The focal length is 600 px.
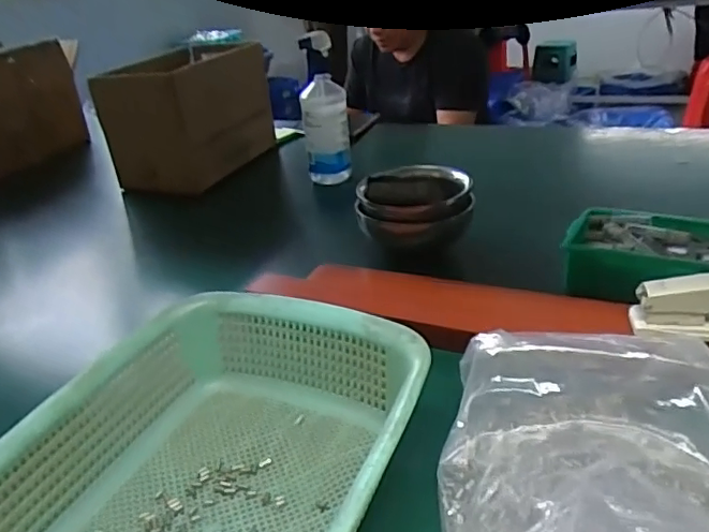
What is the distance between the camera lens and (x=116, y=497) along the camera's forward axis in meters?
0.399

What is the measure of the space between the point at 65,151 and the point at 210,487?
2.970ft

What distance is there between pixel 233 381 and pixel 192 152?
0.501 meters

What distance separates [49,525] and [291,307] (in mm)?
213

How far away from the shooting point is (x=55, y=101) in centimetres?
107.1

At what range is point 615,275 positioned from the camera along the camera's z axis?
22.40 inches

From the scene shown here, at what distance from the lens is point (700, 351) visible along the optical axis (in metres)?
0.398

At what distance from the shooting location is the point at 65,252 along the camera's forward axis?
49.65 inches

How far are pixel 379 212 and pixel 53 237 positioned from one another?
2.673 feet

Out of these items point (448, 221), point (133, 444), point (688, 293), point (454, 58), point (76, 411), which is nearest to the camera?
point (76, 411)

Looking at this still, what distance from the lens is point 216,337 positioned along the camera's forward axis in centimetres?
47.4

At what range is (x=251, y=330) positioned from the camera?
1.538ft

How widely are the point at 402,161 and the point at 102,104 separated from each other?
0.946 m

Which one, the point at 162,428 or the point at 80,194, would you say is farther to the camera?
the point at 80,194

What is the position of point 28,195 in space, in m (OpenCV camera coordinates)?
(-0.570, -0.123, 1.015)

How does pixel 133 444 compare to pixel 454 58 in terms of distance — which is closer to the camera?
pixel 133 444

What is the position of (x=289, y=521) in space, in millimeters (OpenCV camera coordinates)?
(-42, 162, 378)

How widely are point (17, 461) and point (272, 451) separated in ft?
0.539

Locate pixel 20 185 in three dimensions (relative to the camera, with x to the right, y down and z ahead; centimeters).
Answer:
(-56.5, -13.7, 98.4)

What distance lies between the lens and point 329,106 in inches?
33.64

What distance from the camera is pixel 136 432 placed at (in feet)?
1.402

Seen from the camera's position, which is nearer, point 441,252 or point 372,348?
point 372,348

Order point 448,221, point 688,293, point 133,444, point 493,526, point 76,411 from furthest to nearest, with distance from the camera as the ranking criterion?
point 448,221 > point 688,293 > point 133,444 > point 76,411 > point 493,526
